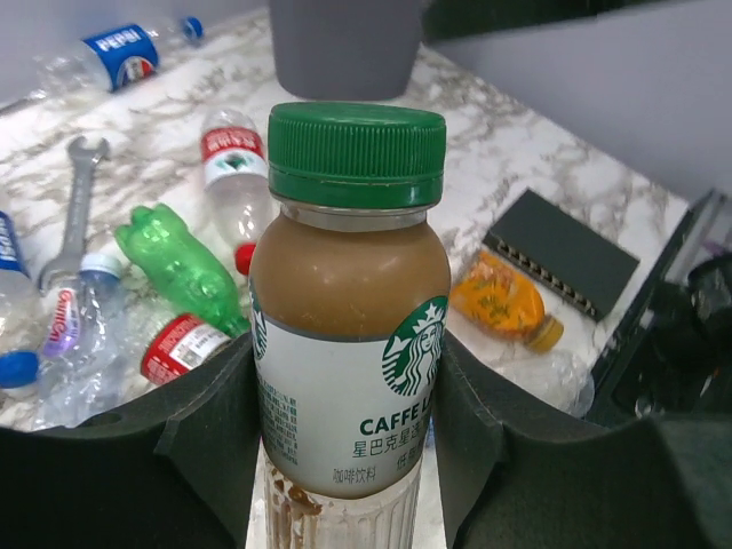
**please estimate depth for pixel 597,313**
Roughly 48.3 cm

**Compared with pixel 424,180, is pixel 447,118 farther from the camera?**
Yes

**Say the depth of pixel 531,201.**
Roughly 54.8 cm

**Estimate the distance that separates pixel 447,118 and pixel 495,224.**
Roughly 22.5 cm

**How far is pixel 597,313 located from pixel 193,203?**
Roughly 46.4 cm

